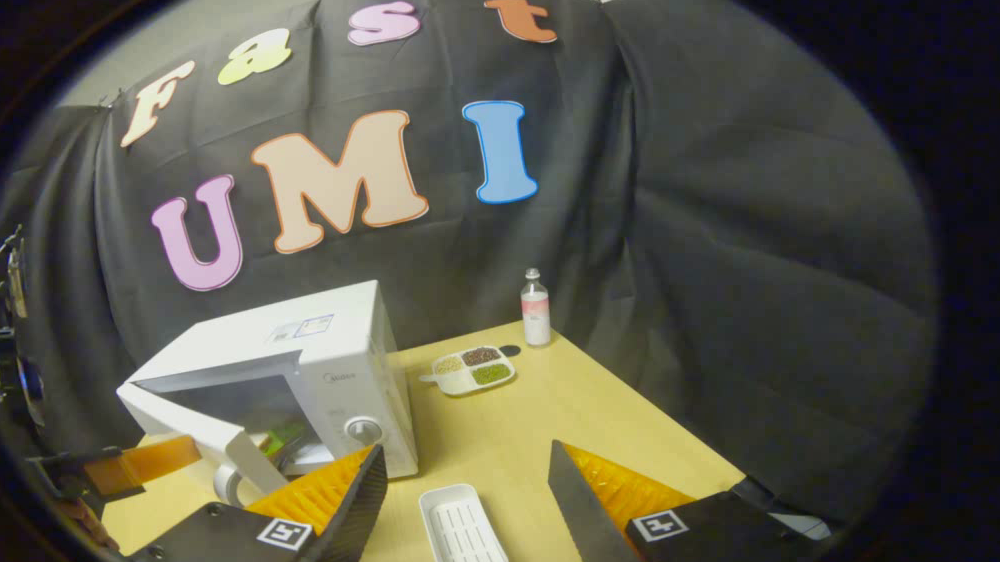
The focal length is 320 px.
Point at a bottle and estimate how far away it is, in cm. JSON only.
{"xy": [534, 309], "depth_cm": 66.7}
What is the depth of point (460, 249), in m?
0.742
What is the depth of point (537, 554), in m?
0.247
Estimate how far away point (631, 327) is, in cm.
90.4
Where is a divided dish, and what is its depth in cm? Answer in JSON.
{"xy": [472, 369], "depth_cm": 65.0}
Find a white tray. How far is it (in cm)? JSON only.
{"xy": [462, 533], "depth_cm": 28.3}
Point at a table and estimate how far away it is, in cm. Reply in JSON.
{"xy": [511, 419], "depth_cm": 49.3}
